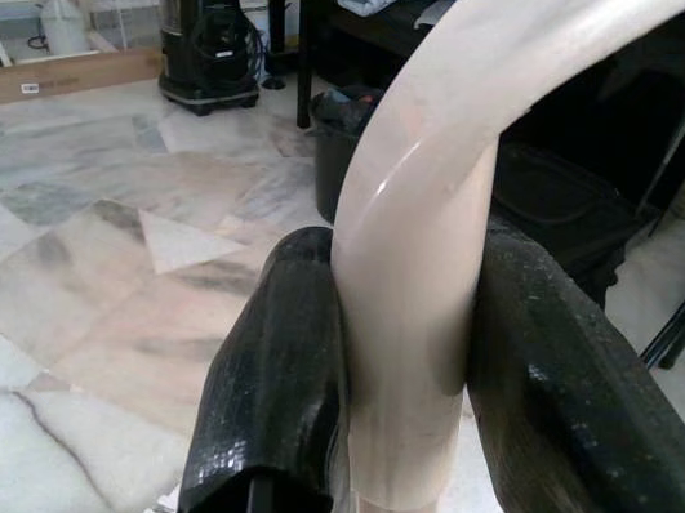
Distance of the spot at pixel <83, 383> from the lens? I need it in mm. Return JSON.
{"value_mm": 897}

Distance of the spot at pixel <417, 254> from the lens? I need it in mm. Return JSON.
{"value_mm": 65}

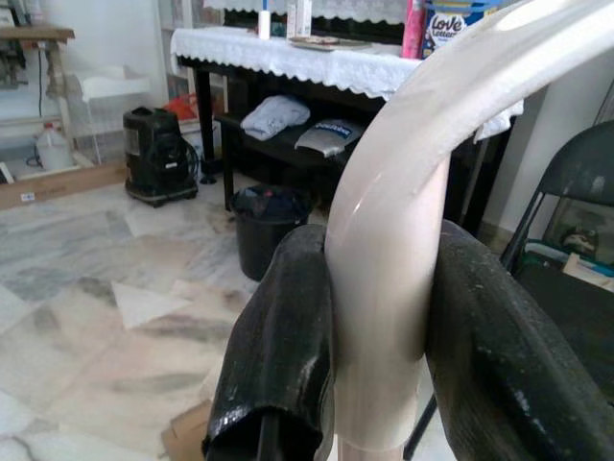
Distance of the spot at pixel <452, 29> from the lens? I need it in mm. Return JSON.
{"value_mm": 1061}

Distance of the spot at pixel <165, 385> from the lens? I need it in mm. Return JSON.
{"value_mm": 983}

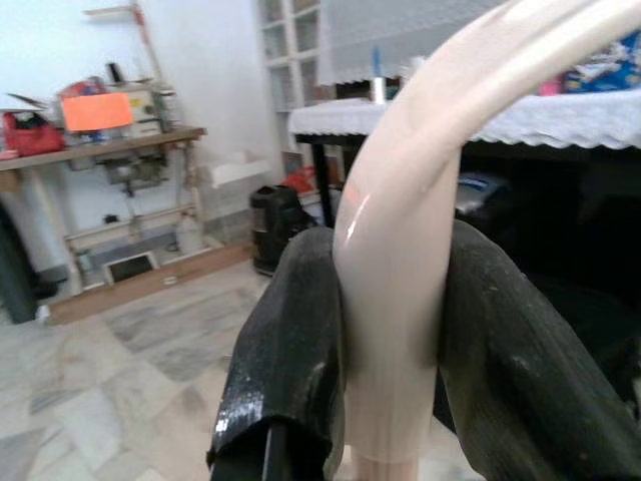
Distance of the spot at pixel <367, 304> from the lens? I need it in mm. Return JSON.
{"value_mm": 71}

Distance of the spot at pixel <378, 363> from the lens? I need it in mm. Return JSON.
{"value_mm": 78}

